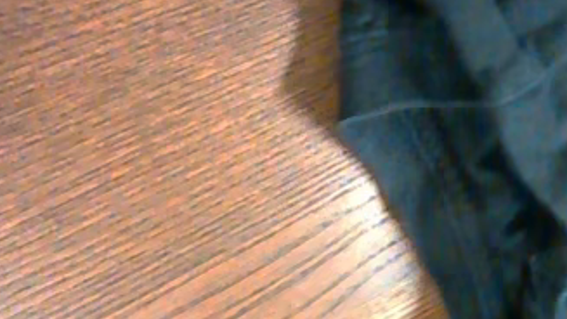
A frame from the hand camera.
**Could you tell me how far apart the spot at pixel column 234, row 44 and the spot at pixel column 28, row 141 really are?
A: 10.5 centimetres
B: 4.9 centimetres**
B

**Work out whether the spot at pixel column 228, row 186 or the spot at pixel column 37, row 39 is the more distant one.
A: the spot at pixel column 37, row 39
B: the spot at pixel column 228, row 186**
B

**I want to know how far the spot at pixel column 141, row 26 is from the spot at pixel column 228, row 198.
A: 4.5 centimetres
B: 2.8 centimetres
C: 1.7 centimetres**
A

**Give the depth of the spot at pixel column 141, row 26 relative to the camera.
A: 6.5 centimetres
B: 13.2 centimetres
C: 26.8 centimetres**
B

**Say how far the spot at pixel column 228, row 186 is from the spot at pixel column 37, row 39.
A: 7.3 centimetres
B: 10.5 centimetres
C: 15.0 centimetres
D: 5.1 centimetres**
D

**Depth reading at the spot at pixel column 205, row 136?
A: 14.2 centimetres
B: 7.4 centimetres
C: 27.3 centimetres**
A

